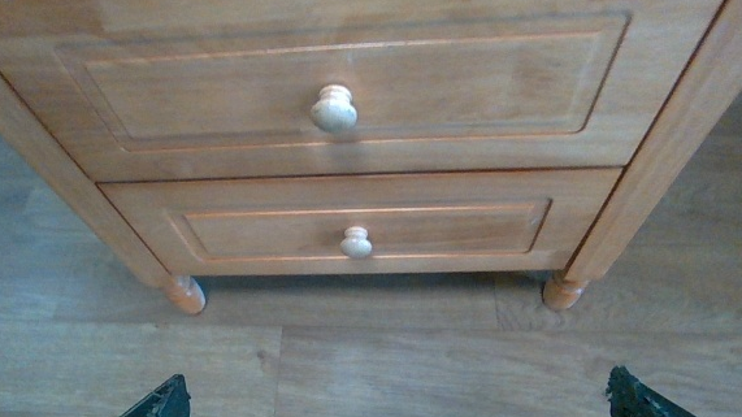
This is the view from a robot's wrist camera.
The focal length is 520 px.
Query: depth of the drawer at pixel (516, 220)
Answer in a sentence.
Result: It's 0.400 meters away.
Query: What's the minimum gripper opening that fits around the round pale knob at pixel (334, 113)? Tell me briefly.
Result: Close to 0.023 meters.
